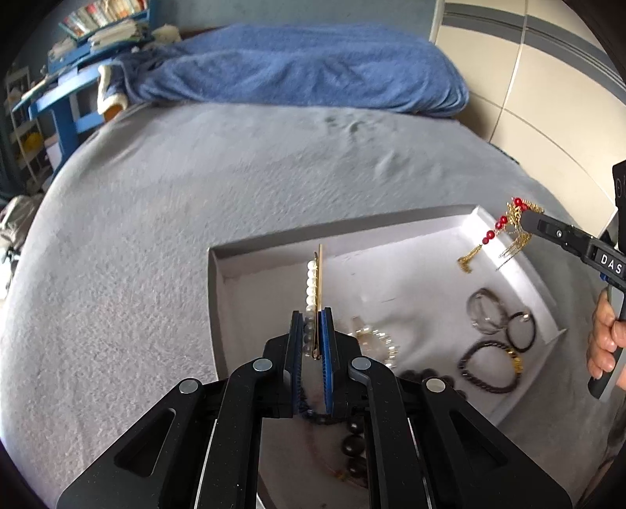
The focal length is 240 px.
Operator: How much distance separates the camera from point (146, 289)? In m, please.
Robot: 0.165 metres.
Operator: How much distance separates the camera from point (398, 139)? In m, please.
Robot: 0.470 metres.
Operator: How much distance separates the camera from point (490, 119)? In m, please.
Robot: 1.004 metres.
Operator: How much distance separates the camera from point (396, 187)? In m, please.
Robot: 0.316 metres.
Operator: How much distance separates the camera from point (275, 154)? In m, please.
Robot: 0.338 metres.
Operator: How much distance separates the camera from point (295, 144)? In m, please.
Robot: 0.368 metres.
